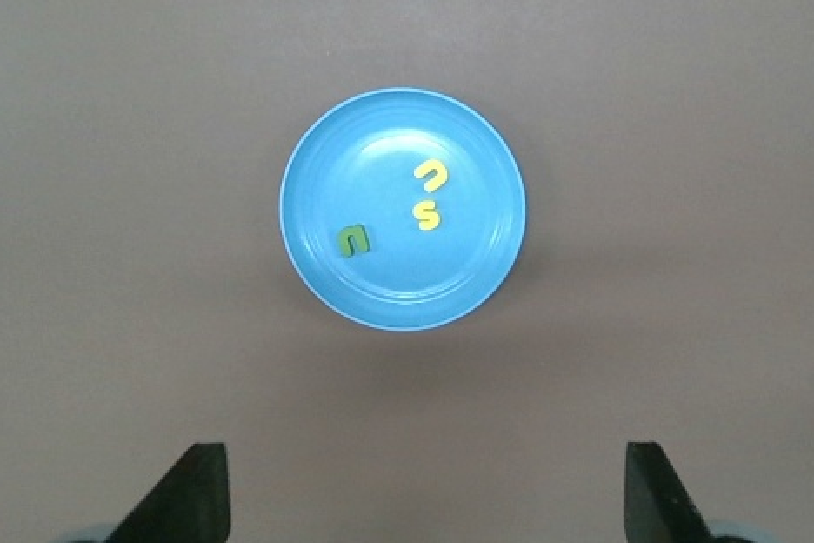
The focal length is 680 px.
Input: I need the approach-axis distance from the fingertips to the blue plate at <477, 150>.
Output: 398 millimetres
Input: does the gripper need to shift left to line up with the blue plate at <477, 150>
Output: No
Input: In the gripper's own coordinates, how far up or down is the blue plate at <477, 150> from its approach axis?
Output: Up by 70 millimetres
